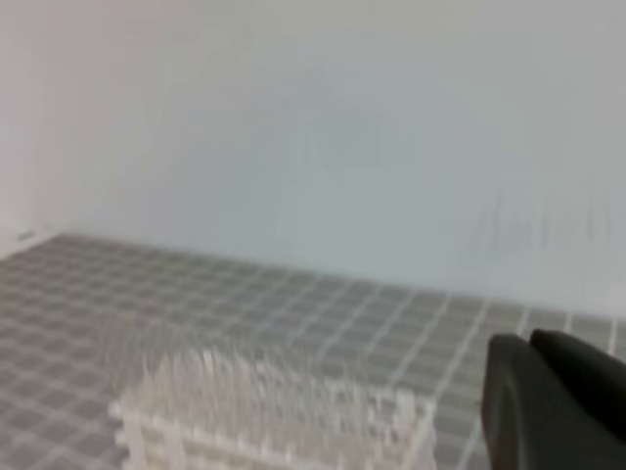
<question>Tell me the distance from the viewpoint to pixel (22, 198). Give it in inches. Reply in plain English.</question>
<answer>46.1 inches, roughly.</answer>
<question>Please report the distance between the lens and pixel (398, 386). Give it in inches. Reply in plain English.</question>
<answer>24.1 inches from the camera.</answer>
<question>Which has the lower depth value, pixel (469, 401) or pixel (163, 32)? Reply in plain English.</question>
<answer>I'd say pixel (469, 401).</answer>
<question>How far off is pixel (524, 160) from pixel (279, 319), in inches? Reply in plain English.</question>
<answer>It comes to 13.9 inches.</answer>
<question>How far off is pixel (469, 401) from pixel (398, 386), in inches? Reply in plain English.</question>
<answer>Around 2.8 inches, point to point.</answer>
